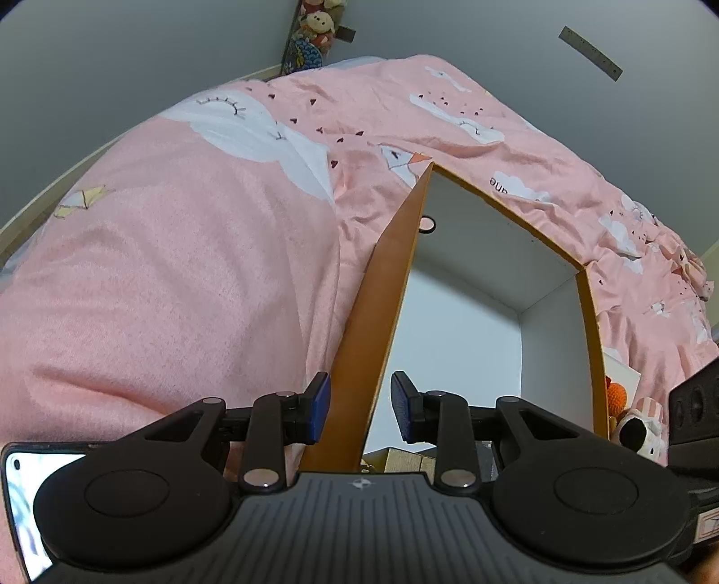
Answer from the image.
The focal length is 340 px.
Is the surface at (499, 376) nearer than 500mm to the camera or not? yes
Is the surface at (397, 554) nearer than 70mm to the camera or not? yes
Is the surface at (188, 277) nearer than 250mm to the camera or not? yes
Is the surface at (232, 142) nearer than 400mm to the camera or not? yes
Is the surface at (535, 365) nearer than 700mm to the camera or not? yes
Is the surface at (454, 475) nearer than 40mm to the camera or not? no
